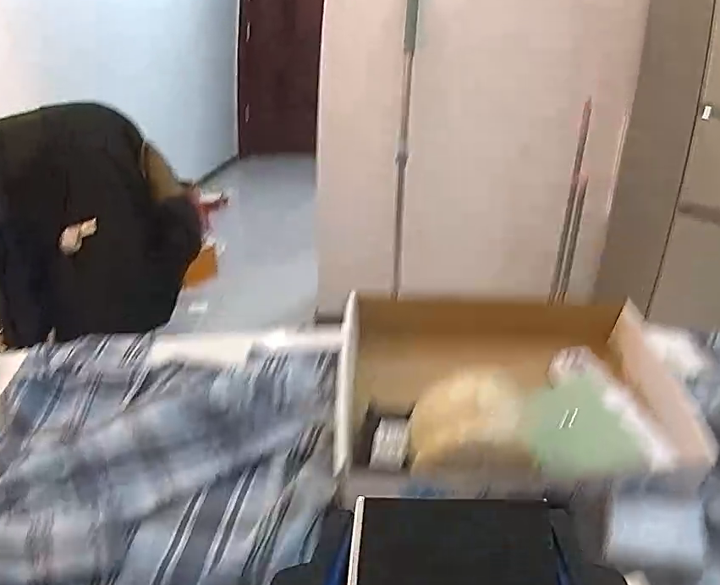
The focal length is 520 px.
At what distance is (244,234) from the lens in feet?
9.17

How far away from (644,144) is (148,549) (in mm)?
1501

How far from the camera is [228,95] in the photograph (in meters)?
4.00

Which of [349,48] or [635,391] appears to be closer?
[635,391]

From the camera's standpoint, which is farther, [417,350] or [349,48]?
[349,48]

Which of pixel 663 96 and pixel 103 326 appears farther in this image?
pixel 103 326

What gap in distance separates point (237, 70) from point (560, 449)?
172.41 inches

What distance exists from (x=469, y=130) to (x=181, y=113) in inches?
93.99

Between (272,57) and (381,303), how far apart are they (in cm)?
409.0

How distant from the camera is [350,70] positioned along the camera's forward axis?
4.883 feet

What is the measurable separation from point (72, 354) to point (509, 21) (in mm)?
1434

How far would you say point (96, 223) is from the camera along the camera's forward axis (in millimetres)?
1234

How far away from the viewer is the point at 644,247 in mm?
1261

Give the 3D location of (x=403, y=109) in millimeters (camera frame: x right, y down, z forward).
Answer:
(113, -560, 1516)

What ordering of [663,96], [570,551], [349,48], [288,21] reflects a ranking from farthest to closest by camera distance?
[288,21] > [349,48] > [663,96] > [570,551]

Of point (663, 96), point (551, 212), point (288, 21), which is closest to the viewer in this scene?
point (663, 96)

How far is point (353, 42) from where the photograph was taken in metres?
1.45

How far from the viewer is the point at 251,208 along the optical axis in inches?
124.69

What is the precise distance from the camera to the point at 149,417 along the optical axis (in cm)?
34.1

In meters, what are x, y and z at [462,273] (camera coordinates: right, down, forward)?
(0.339, -0.068, 1.718)

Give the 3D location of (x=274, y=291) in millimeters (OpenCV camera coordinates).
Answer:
(-362, -10, 2191)

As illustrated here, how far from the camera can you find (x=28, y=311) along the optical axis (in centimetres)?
125.6

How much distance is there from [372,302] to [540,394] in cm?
15.2
